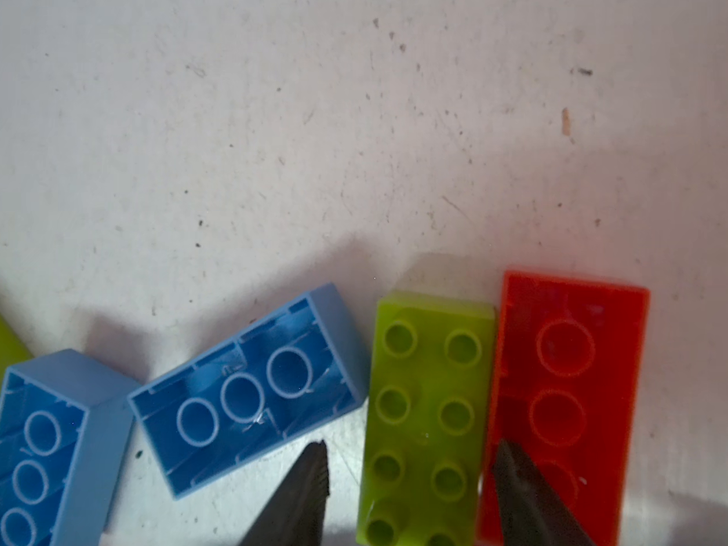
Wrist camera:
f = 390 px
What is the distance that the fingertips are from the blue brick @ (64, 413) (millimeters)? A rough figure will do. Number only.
111
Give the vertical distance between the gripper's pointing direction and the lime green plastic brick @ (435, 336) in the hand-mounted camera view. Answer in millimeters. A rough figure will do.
up 20
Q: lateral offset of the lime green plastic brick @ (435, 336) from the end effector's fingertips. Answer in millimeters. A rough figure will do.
right 9
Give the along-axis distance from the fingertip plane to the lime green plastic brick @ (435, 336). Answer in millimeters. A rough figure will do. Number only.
20
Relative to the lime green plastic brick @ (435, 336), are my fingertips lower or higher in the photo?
lower
